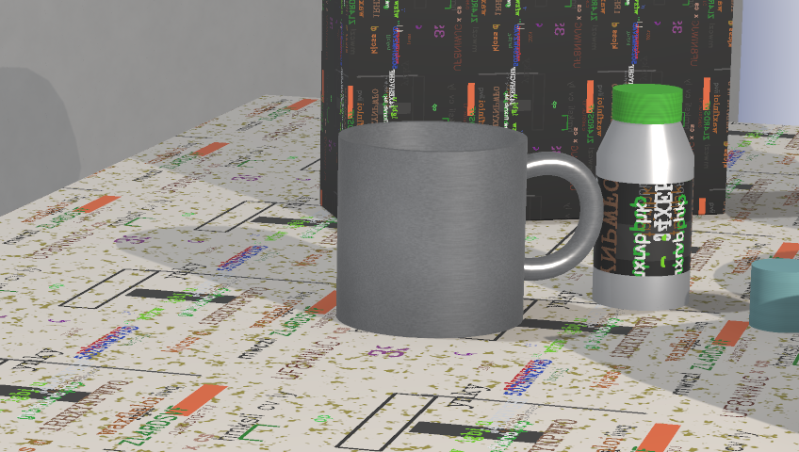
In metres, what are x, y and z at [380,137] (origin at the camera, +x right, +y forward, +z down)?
(-0.008, 1.217, -0.038)

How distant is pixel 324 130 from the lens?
56.10 inches

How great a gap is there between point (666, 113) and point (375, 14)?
0.209 m

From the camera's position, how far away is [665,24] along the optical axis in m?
1.408

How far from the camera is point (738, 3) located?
21.285 ft

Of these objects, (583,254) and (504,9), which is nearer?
(583,254)

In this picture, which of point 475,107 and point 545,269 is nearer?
point 545,269

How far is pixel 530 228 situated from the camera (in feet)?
4.571

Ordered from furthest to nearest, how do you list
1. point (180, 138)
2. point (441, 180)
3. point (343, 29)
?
1. point (180, 138)
2. point (343, 29)
3. point (441, 180)

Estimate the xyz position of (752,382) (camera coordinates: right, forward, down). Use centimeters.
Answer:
(13.6, 110.2, 6.1)

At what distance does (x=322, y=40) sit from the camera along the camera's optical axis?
142.2 centimetres

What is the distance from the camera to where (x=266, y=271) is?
4.216 ft

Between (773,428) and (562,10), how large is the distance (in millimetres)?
404

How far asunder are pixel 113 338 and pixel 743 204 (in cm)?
42.9

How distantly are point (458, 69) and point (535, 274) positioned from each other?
0.205 metres

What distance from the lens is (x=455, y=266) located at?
1.160 metres

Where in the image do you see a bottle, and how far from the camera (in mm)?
(644,201), 1211 mm

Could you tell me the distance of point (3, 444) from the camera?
998mm
